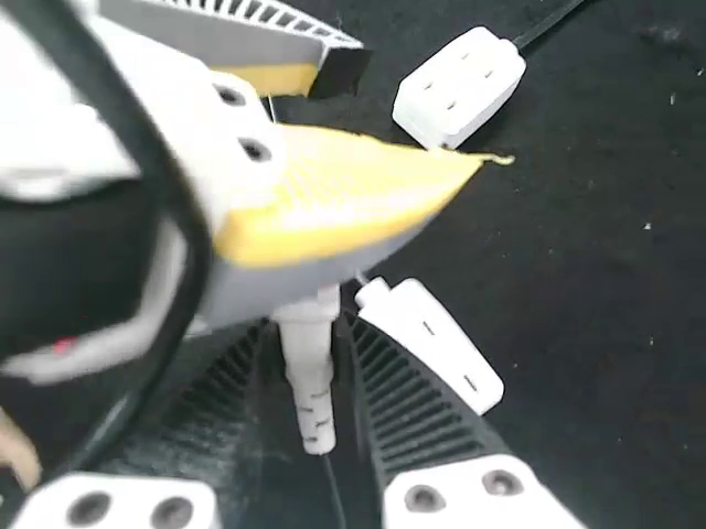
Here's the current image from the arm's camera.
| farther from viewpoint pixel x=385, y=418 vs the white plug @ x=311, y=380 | the white plug @ x=311, y=380 |
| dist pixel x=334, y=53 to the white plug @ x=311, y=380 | 73 millimeters |
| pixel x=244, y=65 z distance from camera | 98 millimeters |
